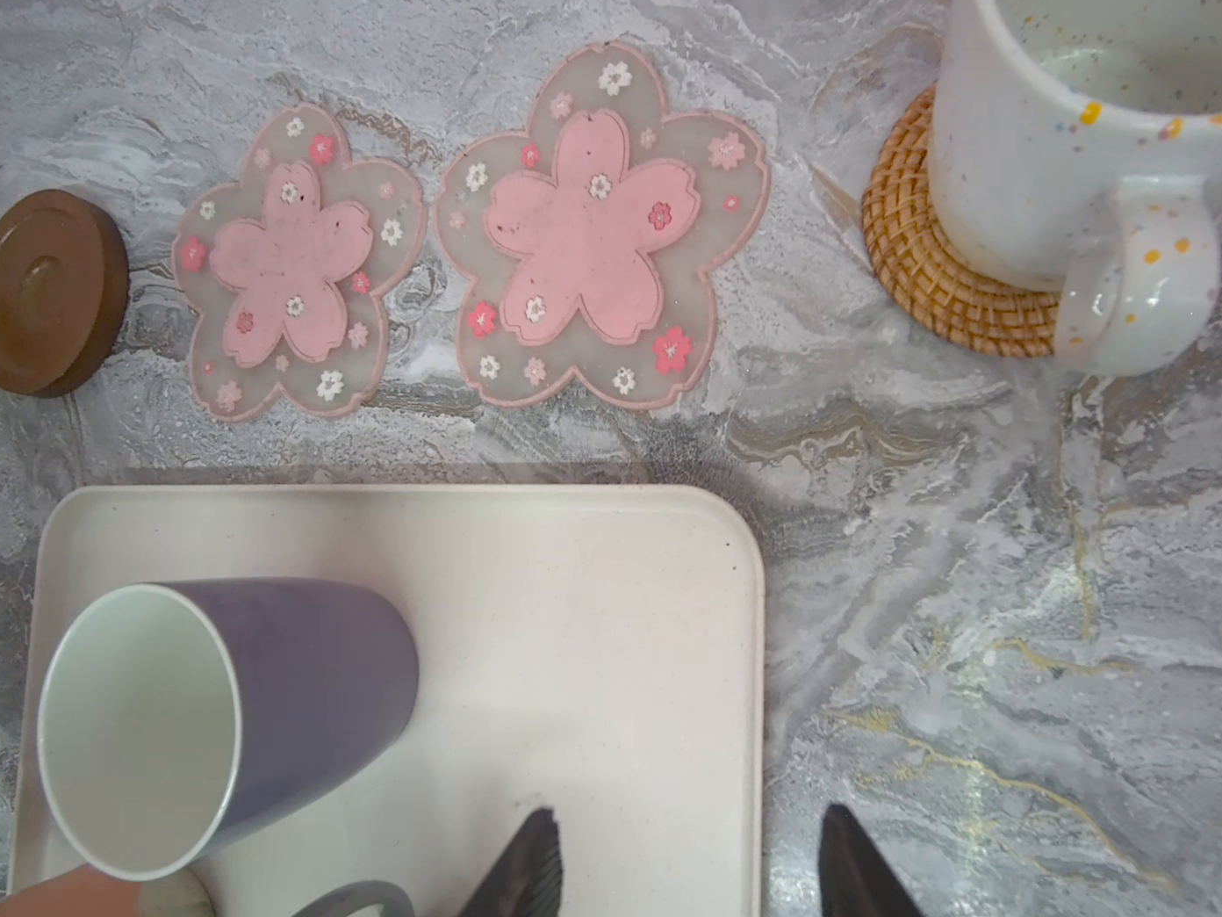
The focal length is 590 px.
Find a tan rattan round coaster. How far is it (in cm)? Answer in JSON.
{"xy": [993, 316], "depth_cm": 21.0}
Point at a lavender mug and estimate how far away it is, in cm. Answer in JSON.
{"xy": [168, 682], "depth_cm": 21.6}
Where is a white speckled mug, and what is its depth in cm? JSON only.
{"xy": [1168, 93], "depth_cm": 19.4}
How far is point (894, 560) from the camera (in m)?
0.22
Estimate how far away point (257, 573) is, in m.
0.29
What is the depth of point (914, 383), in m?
0.22
